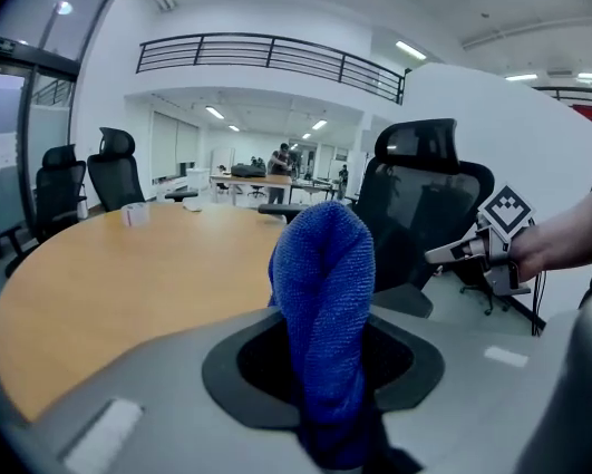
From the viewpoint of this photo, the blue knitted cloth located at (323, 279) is 8.1 centimetres away.
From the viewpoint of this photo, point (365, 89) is 266.0 centimetres away.
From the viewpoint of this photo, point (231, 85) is 243.6 centimetres away.
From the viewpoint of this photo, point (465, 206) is 30.4 centimetres away.
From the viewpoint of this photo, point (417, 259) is 42.2 centimetres away.
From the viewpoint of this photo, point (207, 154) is 573.8 centimetres away.
